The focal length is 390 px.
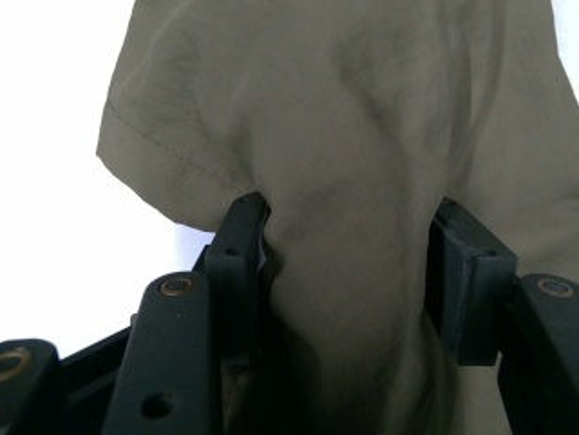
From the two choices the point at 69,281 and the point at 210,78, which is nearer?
the point at 210,78

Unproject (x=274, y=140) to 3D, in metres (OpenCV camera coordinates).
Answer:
(-0.004, -0.018, 0.094)

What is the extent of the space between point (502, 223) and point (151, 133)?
112 mm

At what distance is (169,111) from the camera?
115 millimetres

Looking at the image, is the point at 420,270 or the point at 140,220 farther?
the point at 140,220

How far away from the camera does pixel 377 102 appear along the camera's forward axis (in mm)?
93

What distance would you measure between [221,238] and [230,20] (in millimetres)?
55

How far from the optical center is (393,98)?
9.3 centimetres

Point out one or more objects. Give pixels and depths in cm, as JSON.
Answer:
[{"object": "cloth", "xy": [348, 109], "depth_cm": 9.1}]

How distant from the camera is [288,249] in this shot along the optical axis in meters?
0.089

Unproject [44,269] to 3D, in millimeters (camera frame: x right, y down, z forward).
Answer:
(-131, 28, 217)

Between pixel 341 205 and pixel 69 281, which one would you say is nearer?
pixel 341 205

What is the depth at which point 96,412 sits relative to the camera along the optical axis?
0.068 m

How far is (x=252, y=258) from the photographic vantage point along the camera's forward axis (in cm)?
8.3

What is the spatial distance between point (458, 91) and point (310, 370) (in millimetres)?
81

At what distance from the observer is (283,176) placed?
9.1cm

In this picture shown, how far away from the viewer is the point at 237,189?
0.383 ft

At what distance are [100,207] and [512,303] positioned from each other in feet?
0.646
